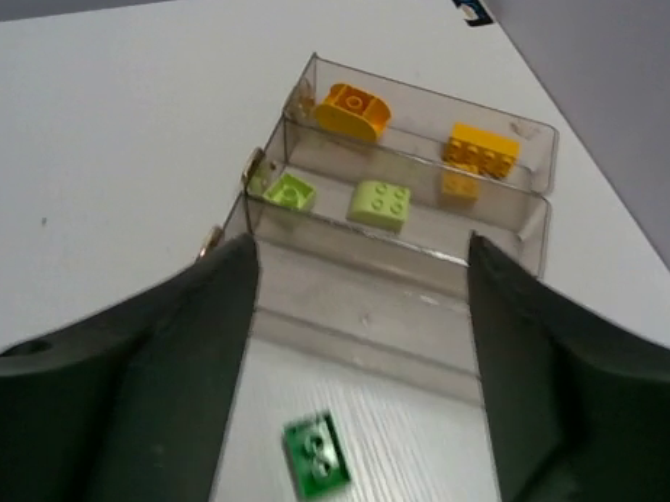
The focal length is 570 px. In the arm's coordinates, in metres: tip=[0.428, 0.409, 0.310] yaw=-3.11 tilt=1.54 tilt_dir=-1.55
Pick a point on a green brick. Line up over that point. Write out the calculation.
Green brick: at (309, 438)
Spot straight below the gripper: (311, 464)
Offset right in the image ≈ -0.003 m
Offset up in the image ≈ 0.015 m
Image right, in the arm's axes = (cos(yaw), sin(yaw)) = (cos(-3.11), sin(-3.11)) = (-1.000, -0.032)
Image up, in the arm's axes = (-sin(yaw), cos(yaw)) = (0.032, -1.000)
Move = offset right · image right + offset up · image up = -0.003 · (-1.000, -0.032) + 0.015 · (0.032, -1.000) = (0.003, -0.015) m
New position = tip + move = (0.428, 0.409) + (0.003, -0.015) = (0.431, 0.394) m
Length of the move = √(0.003² + (-0.015)²) = 0.015 m
Lined up to begin with (within 0.02 m)? 0.015 < 0.02, so yes
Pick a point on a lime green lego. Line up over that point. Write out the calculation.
Lime green lego: at (380, 205)
Spot straight below the gripper: (311, 464)
Offset right in the image ≈ 0.041 m
Offset up in the image ≈ 0.201 m
Image right, in the arm's axes = (cos(yaw), sin(yaw)) = (cos(-3.11), sin(-3.11)) = (-1.000, -0.032)
Image up, in the arm's axes = (-sin(yaw), cos(yaw)) = (0.032, -1.000)
Move = offset right · image right + offset up · image up = 0.041 · (-1.000, -0.032) + 0.201 · (0.032, -1.000) = (-0.035, -0.202) m
New position = tip + move = (0.428, 0.409) + (-0.035, -0.202) = (0.393, 0.207) m
Length of the move = √((-0.035)² + (-0.202)²) = 0.205 m
Lined up to begin with (within 0.02 m)? 0.205 ≥ 0.02, so no
